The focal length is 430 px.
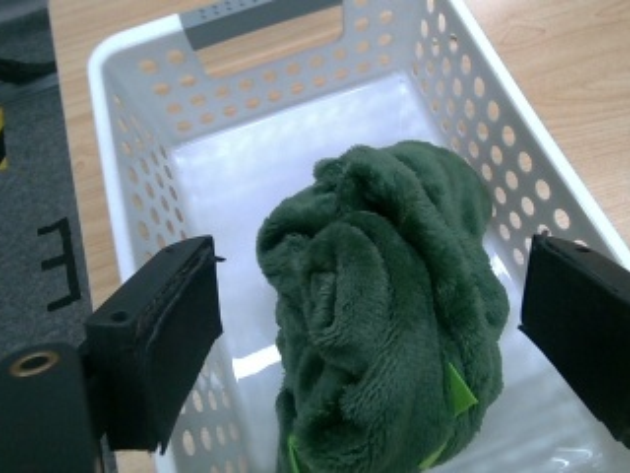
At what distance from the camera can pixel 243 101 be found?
0.817 ft

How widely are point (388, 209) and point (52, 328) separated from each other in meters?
0.913

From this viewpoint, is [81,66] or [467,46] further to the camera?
[81,66]

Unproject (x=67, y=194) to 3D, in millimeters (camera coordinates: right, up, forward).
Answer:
(-549, 94, 961)

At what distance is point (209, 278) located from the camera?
93 millimetres

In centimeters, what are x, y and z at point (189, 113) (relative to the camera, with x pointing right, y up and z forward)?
(-7.1, 7.0, 24.4)

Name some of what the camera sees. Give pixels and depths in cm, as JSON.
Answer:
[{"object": "cloth", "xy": [402, 227], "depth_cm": 15.0}]

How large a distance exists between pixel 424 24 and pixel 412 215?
5.08 inches

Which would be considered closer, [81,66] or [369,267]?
[369,267]

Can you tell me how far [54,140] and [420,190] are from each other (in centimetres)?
109.5

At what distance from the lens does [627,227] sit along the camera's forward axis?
0.733 feet

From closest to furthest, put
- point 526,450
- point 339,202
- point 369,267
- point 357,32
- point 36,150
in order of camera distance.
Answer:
point 369,267
point 339,202
point 526,450
point 357,32
point 36,150

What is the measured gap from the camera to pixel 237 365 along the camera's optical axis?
21.4 centimetres

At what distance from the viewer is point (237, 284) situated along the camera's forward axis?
229 millimetres

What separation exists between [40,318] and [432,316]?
0.953 metres

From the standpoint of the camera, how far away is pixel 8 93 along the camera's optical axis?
3.501ft

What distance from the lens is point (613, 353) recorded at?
7.2 cm

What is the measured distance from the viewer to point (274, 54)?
0.889 feet
